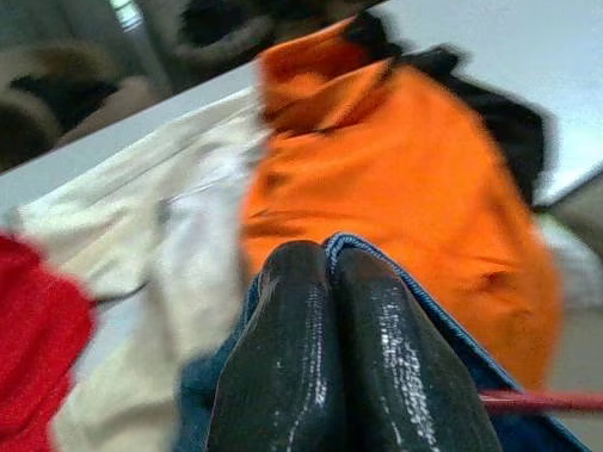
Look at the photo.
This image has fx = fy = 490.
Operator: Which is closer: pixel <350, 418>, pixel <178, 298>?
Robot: Pixel <350, 418>.
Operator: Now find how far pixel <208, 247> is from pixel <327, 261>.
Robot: 341 mm.
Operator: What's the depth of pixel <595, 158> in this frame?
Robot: 455 mm.
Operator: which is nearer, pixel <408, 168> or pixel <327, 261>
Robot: Pixel <327, 261>.
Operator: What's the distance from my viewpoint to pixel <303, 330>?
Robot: 66 mm.
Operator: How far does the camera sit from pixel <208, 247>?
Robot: 419 mm.
